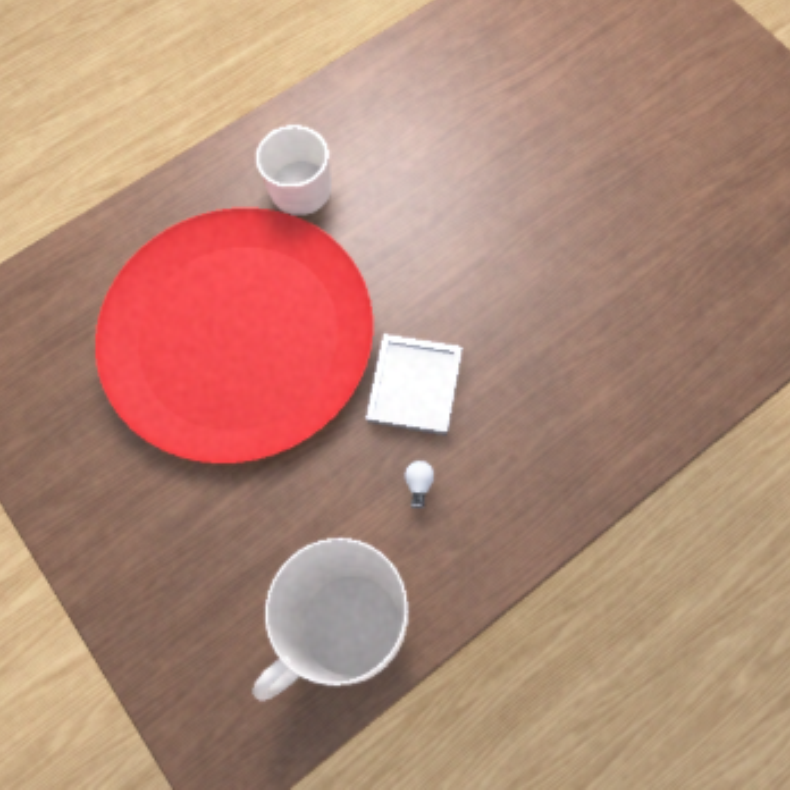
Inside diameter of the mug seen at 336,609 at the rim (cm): 9.3 cm
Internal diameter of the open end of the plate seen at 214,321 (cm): 23.9 cm
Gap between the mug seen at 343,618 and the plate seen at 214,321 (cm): 10.8 cm
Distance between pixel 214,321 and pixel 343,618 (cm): 28.5 cm
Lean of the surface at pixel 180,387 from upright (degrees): 90°
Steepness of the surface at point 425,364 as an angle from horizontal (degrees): 1°
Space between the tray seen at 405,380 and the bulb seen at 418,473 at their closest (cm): 2.9 cm
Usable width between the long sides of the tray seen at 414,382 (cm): 6.0 cm
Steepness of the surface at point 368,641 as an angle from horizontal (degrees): 0°
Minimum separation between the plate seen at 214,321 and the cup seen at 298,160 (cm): 0.8 cm
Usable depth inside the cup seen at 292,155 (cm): 5.1 cm
